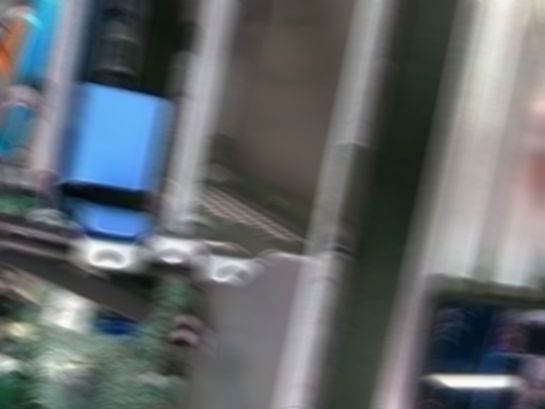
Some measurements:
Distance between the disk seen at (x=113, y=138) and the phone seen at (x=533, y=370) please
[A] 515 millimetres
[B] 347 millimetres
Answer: [B] 347 millimetres
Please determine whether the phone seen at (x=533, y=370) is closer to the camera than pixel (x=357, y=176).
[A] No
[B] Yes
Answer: [A] No
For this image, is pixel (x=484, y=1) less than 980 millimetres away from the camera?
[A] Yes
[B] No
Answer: [A] Yes
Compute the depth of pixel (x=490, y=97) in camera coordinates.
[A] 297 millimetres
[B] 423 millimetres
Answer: [B] 423 millimetres
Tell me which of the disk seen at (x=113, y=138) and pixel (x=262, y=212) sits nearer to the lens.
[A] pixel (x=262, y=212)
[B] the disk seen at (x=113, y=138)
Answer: [B] the disk seen at (x=113, y=138)
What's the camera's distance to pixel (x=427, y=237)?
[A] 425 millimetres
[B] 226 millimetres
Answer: [A] 425 millimetres
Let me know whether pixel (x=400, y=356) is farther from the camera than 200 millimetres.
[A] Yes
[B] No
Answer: [A] Yes
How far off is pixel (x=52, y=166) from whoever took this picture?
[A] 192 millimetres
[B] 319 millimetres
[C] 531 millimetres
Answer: [A] 192 millimetres
